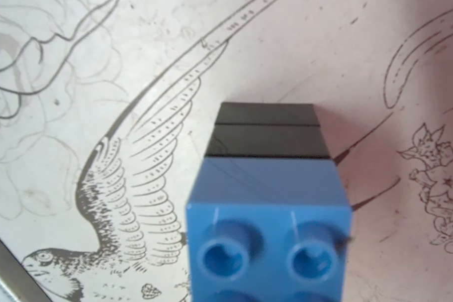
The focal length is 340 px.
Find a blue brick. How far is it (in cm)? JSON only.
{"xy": [267, 211], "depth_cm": 6.5}
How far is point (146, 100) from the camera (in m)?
0.116
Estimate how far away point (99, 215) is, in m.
0.133
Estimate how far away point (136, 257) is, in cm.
14.0
